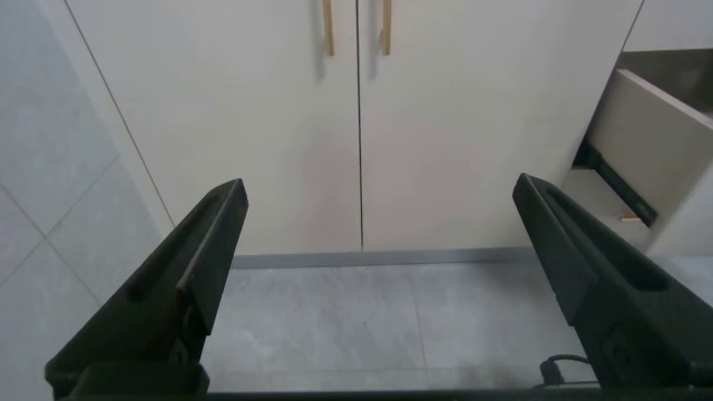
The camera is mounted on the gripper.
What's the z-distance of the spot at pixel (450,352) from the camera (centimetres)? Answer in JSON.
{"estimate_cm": 78.3}
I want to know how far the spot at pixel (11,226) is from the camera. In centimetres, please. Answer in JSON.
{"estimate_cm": 44.1}
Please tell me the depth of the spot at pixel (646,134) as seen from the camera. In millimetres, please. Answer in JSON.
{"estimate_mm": 522}
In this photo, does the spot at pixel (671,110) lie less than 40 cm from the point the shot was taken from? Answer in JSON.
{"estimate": false}
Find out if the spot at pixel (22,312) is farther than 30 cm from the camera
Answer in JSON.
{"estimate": true}
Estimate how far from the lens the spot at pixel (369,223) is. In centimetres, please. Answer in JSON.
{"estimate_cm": 78.8}
